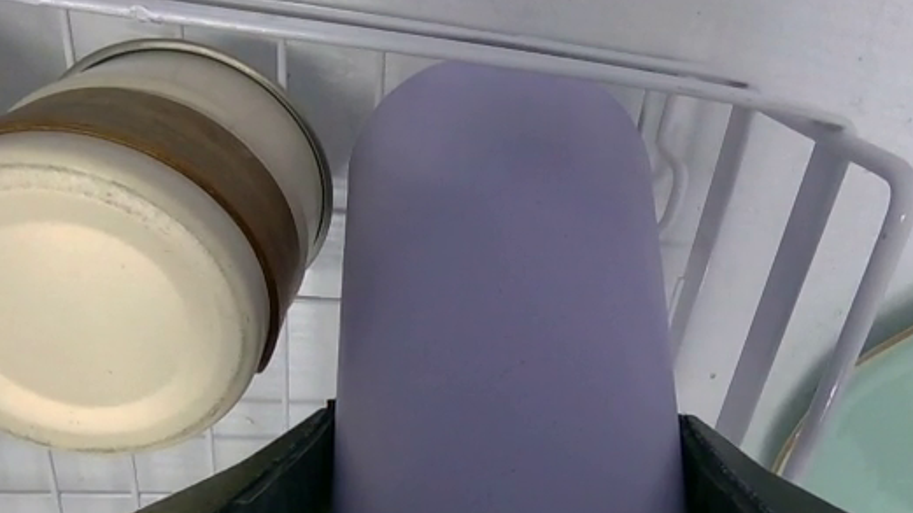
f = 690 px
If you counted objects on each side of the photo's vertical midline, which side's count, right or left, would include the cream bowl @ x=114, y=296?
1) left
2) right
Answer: 1) left
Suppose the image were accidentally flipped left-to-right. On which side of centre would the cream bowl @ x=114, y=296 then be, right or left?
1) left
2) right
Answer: 2) right
